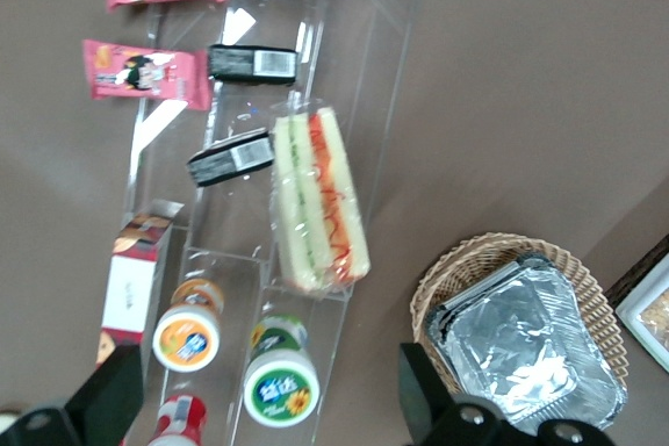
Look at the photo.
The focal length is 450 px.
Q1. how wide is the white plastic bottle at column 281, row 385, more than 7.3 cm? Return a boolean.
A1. False

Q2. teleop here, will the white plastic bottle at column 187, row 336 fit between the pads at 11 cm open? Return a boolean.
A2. True

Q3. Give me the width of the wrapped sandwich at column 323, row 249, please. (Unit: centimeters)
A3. Around 5.8 cm, I'd say.

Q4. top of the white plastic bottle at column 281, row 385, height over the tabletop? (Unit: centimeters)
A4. It reaches 23.2 cm.

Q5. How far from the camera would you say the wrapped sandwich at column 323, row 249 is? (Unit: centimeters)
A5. 29.3 cm or so.

